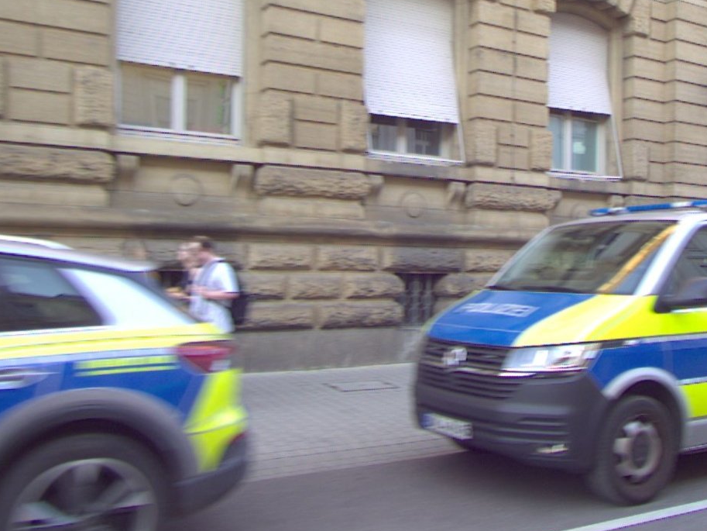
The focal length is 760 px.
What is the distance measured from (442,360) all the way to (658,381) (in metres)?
1.47

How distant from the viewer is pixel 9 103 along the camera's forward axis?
903 centimetres

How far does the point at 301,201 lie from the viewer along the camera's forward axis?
10.7m

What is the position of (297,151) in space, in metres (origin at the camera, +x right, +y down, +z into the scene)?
(-0.75, -1.52, 10.65)

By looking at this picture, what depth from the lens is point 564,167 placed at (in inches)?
537

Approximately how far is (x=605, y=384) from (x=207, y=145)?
22.6ft

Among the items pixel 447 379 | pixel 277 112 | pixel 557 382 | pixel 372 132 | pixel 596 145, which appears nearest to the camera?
pixel 557 382

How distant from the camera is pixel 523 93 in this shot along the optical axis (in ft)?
40.9

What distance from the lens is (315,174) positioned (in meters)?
10.7

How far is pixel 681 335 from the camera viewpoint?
506 cm

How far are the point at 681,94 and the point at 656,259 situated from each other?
1018 centimetres

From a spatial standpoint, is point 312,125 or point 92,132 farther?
point 312,125

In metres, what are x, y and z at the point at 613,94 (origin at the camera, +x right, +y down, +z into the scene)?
(4.82, -3.03, 13.76)

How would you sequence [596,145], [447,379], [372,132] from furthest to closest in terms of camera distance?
[596,145], [372,132], [447,379]

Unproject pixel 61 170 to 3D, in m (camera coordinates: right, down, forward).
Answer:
(-3.41, -1.07, 9.26)

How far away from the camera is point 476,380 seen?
5.04 m

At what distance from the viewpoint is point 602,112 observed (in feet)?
45.6

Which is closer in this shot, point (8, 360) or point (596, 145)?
point (8, 360)

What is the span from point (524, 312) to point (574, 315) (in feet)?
1.21

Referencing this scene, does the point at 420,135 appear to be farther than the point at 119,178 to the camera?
Yes

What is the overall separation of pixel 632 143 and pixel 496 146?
308 centimetres

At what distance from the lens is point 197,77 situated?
35.5 feet

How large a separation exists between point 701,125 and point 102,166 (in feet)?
35.8
